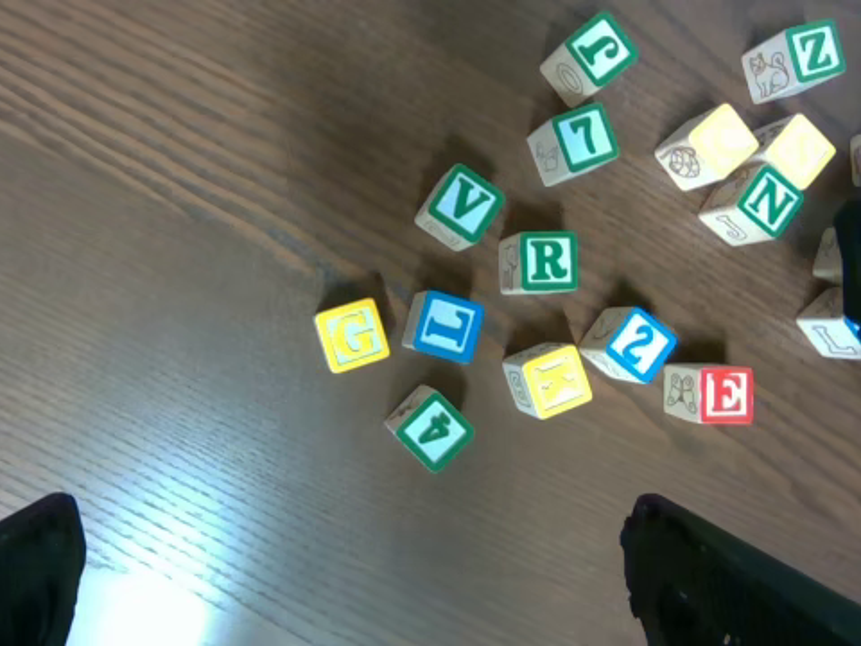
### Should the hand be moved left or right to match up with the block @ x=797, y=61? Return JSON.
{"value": "right"}

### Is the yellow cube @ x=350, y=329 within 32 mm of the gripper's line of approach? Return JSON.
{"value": false}

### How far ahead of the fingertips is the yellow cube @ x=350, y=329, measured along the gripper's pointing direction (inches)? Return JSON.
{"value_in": 7.1}

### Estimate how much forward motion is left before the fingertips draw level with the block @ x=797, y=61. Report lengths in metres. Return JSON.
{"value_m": 0.264}

